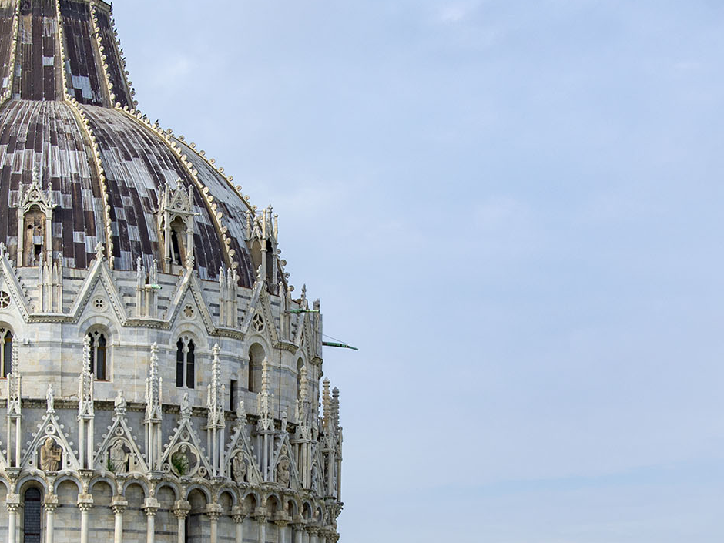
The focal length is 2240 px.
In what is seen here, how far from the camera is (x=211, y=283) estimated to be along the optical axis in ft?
244

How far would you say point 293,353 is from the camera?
7722cm

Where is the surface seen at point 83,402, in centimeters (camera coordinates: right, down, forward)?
(-878, 412, 7017)

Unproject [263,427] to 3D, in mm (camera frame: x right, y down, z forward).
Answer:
(-3289, 5168, 74109)

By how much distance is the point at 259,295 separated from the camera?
7570cm

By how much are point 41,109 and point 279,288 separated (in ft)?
34.2

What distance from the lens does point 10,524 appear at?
69.4 meters

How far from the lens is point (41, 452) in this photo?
69822 millimetres

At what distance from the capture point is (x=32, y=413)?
70416 mm

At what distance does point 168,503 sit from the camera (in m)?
71.3

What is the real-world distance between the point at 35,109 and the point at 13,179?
465 centimetres

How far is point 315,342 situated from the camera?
79259 mm

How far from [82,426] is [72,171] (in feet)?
31.1

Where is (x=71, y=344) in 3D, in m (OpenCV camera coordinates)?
(-9.29, 2.33, 71.15)

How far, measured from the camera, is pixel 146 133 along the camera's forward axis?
79161mm

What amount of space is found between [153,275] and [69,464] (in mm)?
7132

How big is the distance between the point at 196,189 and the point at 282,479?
10624 mm

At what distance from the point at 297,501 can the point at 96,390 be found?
8428 millimetres
